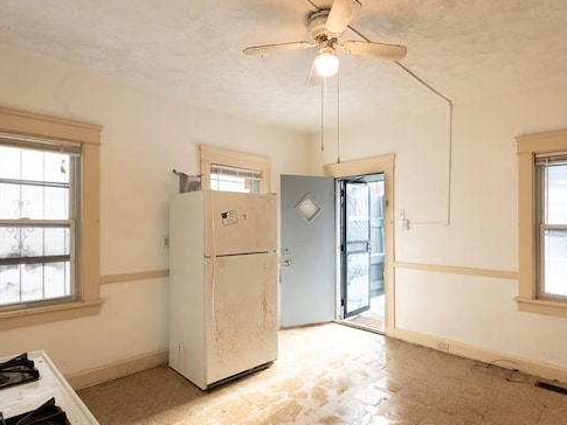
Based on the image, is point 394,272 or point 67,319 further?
point 394,272

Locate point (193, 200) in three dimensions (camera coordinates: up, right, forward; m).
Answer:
(0.10, -0.75, 2.86)

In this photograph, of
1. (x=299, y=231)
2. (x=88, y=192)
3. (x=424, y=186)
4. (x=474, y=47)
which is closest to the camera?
(x=474, y=47)

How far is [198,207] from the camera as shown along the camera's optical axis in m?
2.80

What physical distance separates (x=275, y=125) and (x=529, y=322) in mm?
3421

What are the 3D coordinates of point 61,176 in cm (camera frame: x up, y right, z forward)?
(28, -179, 281)

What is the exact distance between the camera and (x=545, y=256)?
2.93 m

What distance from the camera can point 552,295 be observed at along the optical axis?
2888mm

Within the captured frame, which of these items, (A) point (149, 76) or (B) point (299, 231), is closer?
(A) point (149, 76)

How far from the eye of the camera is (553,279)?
9.50 feet

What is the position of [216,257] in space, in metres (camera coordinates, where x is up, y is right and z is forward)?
(-0.37, -0.54, 2.78)

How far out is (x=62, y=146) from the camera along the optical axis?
2774mm

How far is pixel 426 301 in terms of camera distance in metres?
3.58

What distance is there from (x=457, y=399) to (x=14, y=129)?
12.6 feet

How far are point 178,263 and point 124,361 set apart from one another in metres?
0.98

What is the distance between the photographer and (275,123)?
13.9 ft

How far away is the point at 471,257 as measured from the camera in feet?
10.7

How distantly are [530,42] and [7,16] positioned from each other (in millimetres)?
3363

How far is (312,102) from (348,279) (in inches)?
97.0

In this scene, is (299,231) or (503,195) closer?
(503,195)

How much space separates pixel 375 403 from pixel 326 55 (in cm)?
243

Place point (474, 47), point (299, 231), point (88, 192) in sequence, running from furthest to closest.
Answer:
point (299, 231)
point (88, 192)
point (474, 47)

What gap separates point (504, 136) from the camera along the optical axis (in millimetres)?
3100
